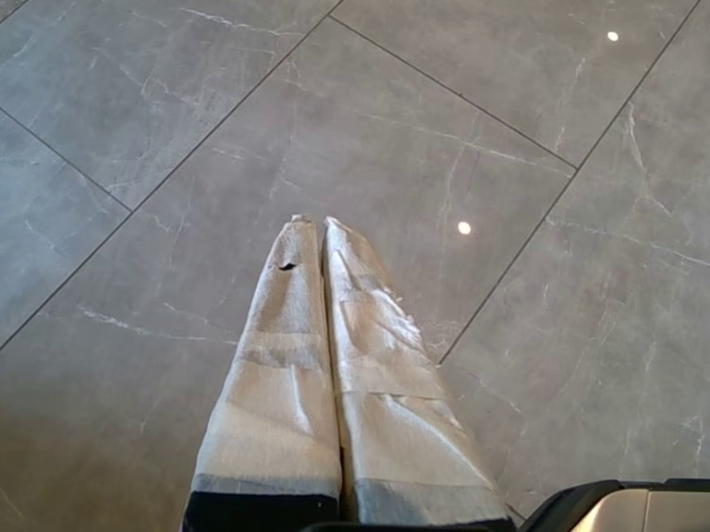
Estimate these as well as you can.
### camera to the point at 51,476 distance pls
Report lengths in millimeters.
Looks like 609 mm.

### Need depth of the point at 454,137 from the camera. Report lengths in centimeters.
Depth: 83.8 cm.

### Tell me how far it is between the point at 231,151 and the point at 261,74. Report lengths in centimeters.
Roughly 13.3 cm in a straight line.

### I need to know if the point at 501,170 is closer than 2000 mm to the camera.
Yes

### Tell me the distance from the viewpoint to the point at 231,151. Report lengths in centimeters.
78.8 cm.

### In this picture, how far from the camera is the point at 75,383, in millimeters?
Estimated at 647 mm.

